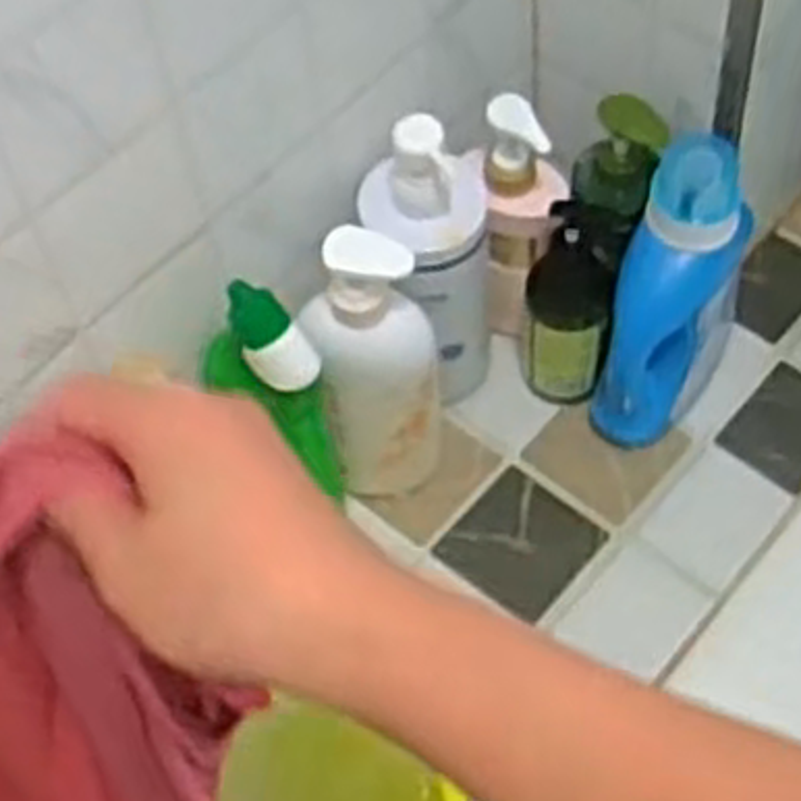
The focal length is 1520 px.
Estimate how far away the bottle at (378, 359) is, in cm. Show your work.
Edges: (340, 225), (410, 491)
Real size ≈ 17.9 cm
Size in pixels = √((410 - 340)² + (491 - 225)²) = 275 px
Distance = focal length · real size / size in pixels = 1520 · 17.9 / 275 = 98.9 cm
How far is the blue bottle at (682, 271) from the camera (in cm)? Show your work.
Edges: (711, 133), (642, 447)
Real size ≈ 21.9 cm
Size in pixels = √((711 - 642)² + (447 - 133)²) = 321 px
Distance = focal length · real size / size in pixels = 1520 · 21.9 / 321 = 103.7 cm
